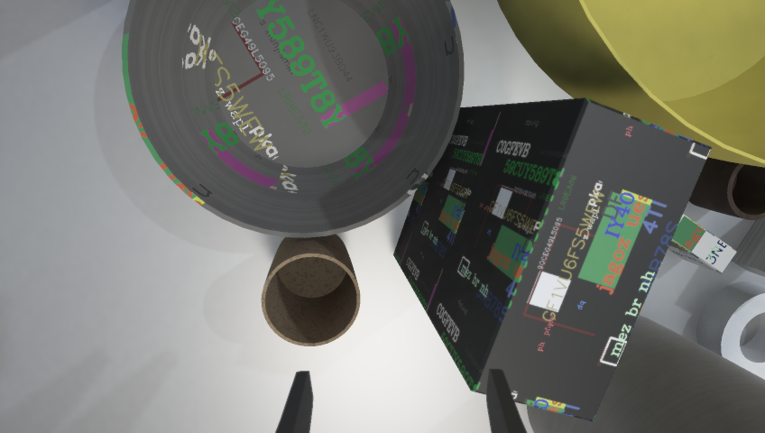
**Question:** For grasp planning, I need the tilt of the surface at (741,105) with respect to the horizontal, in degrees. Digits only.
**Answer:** 62

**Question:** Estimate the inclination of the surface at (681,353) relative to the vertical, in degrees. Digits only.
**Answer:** 2

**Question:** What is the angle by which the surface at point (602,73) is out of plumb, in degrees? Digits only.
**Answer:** 1

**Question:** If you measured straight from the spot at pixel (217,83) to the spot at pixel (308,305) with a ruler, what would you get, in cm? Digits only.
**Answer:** 11.6

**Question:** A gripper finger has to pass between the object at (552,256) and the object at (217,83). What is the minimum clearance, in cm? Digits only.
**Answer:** 0.5

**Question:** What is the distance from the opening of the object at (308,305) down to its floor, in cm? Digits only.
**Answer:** 5.2

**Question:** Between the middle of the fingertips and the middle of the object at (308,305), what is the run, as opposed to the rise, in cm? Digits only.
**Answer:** 3.0

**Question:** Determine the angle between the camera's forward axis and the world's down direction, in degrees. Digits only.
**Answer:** 14

